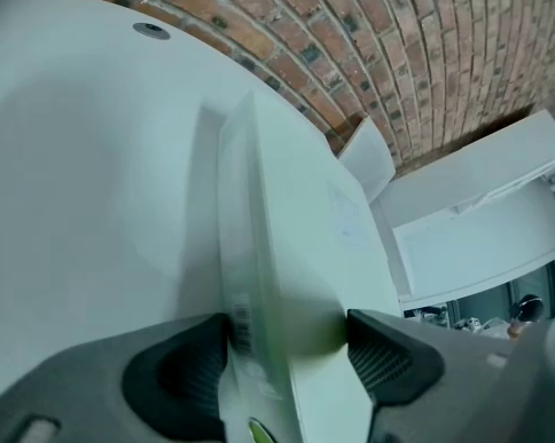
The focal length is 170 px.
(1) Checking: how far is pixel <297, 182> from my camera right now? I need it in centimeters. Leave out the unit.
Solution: 10.8
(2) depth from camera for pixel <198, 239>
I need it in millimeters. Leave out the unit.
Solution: 112
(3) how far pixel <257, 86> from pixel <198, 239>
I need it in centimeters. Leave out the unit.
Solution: 32.7
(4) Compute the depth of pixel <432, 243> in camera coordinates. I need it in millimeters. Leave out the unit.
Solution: 1423
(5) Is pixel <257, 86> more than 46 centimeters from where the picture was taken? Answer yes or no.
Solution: No.
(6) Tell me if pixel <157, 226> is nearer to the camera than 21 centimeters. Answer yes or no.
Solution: Yes.
